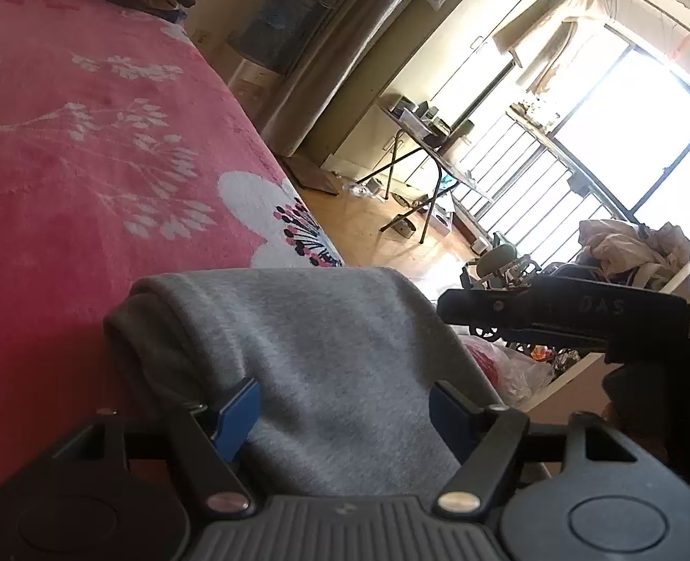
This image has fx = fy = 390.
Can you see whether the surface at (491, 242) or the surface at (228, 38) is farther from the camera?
The surface at (491, 242), it's more distant.
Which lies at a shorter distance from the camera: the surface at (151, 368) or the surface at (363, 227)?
The surface at (151, 368) is closer.
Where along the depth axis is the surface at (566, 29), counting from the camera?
Approximately 6.0 feet.
